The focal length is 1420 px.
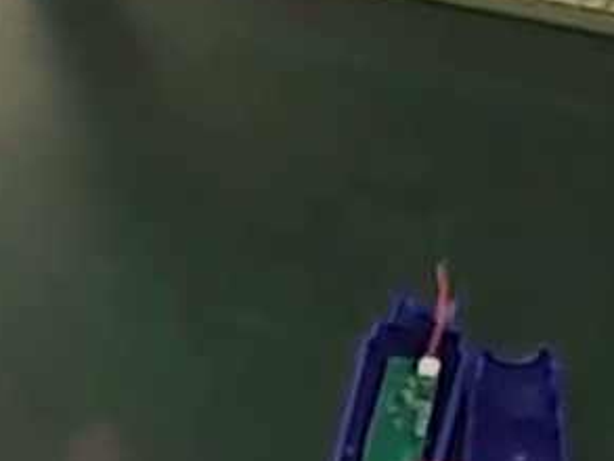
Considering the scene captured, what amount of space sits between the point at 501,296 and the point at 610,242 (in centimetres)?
4.9

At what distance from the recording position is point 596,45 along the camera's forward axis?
2.172 feet

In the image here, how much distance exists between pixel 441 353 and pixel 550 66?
0.593ft

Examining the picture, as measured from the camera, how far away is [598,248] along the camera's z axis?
579 mm

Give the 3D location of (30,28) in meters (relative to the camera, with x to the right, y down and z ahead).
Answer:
(-0.145, -0.106, 0.749)

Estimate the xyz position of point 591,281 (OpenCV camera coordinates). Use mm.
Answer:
(111, 20, 569)

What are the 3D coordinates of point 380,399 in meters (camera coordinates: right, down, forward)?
(0.027, 0.062, 0.525)

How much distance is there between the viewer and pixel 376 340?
1.761ft

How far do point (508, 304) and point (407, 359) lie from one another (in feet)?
0.18

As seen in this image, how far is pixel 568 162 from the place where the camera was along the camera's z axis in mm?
611

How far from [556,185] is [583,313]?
0.219 feet

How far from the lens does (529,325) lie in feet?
1.83

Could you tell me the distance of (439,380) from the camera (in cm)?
52.6

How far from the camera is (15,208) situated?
651 mm

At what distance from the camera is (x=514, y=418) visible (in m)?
0.51

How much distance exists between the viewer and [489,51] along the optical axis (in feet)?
2.20

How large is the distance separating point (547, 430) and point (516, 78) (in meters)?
0.20
